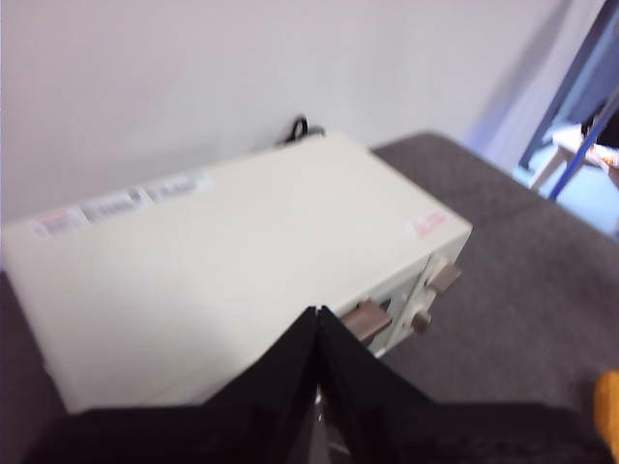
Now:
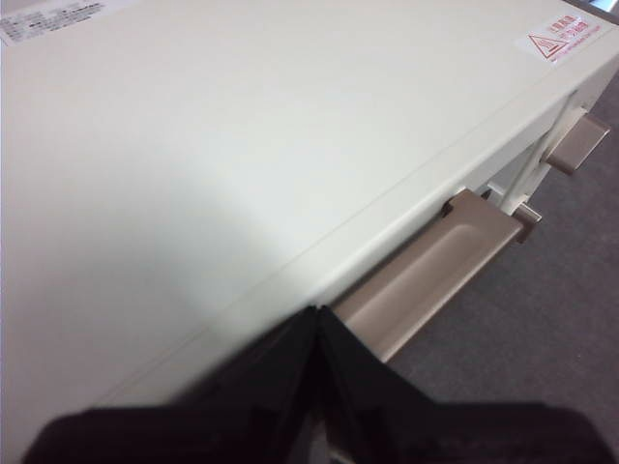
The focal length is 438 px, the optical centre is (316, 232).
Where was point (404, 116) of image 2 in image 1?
[342, 259]
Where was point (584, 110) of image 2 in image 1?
[449, 260]
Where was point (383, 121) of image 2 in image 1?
[331, 261]
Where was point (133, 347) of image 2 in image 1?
[214, 353]
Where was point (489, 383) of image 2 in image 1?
hidden
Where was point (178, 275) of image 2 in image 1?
[232, 326]
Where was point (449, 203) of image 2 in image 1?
[359, 304]
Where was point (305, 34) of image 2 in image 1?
[297, 208]
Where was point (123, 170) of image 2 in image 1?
[206, 275]
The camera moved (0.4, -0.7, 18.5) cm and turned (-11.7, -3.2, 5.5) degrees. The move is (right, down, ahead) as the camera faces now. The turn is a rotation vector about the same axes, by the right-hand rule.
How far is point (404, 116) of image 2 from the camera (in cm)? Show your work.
In image 1: (342, 259)
Lens distortion: small
Corrected for the turn = (342, 259) rotated by (11.7, 3.2, -5.5) degrees = (365, 165)
Disparity in y = 165 - 116 = 49 px
Pixels from centre = 165 - 232 = -67 px
Depth = (focal length × move down - pixels from centre × move ahead) / disparity = (438 × (-0.7) - (-67) × 18.5) / 49 = (-306.6 - (-1239.5)) / 49 = 932.9 / 49 = 19.0 cm
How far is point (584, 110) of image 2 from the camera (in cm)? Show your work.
In image 1: (449, 260)
Lens distortion: small
Corrected for the turn = (449, 260) rotated by (11.7, 3.2, -5.5) degrees = (476, 155)
Disparity in x = 476 - 584 = -108 px
Pixels from centre = 476 - 316 = 160 px
Depth = (focal length × move right - pixels from centre × move ahead) / disparity = (438 × 0.4 - 160 × 18.5) / (-108) = (175.2 - 2960) / (-108) = -2784.8 / (-108) = 25.8 cm
